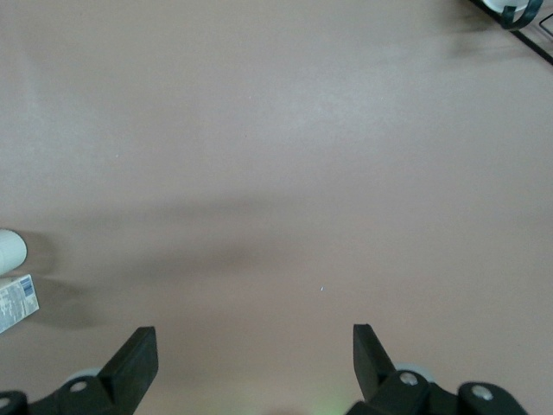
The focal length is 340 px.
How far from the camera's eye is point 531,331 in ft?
2.077

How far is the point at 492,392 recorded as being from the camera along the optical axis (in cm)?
9.4

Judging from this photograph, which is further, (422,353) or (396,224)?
(422,353)

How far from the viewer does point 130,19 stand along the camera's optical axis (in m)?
0.544

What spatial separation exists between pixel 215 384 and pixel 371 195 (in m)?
0.478

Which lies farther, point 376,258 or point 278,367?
point 278,367

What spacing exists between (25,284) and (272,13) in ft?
2.131

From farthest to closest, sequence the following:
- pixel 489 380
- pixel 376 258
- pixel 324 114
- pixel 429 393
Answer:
1. pixel 489 380
2. pixel 376 258
3. pixel 324 114
4. pixel 429 393

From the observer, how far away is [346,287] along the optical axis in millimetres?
622

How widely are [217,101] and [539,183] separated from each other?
0.579 metres

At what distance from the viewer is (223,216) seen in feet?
1.974

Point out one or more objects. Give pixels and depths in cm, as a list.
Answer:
- cup (9, 249): 57.7 cm
- milk (17, 302): 59.2 cm

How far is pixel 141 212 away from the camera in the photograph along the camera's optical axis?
603mm

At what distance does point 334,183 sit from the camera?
1.930 ft

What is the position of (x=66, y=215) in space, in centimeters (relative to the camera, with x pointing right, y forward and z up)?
(-38.8, 60.6, -1.3)

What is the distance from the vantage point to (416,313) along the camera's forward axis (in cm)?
63.0

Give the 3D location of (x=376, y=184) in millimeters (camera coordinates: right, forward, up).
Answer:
(171, 587, 43)

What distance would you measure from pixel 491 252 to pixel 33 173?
0.840m
